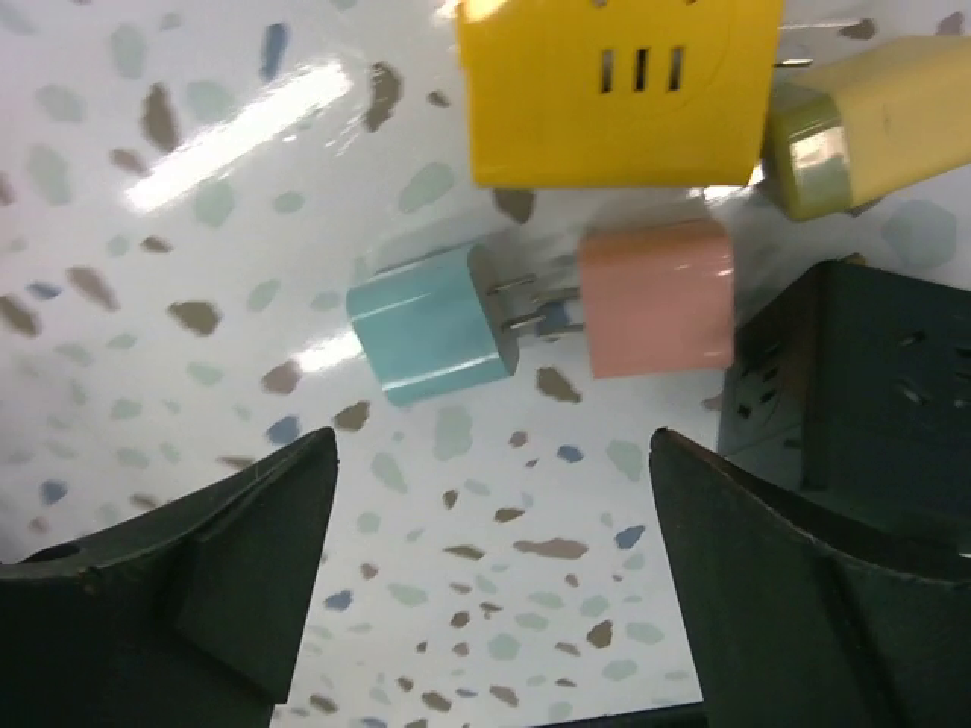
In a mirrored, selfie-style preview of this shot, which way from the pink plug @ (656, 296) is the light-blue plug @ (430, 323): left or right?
right

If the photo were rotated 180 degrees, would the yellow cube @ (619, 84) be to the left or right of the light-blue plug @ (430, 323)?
left

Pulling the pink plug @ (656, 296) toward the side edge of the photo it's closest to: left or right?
right

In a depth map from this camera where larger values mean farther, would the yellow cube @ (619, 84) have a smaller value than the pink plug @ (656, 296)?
yes

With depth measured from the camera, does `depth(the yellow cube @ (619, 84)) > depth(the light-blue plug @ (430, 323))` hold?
no

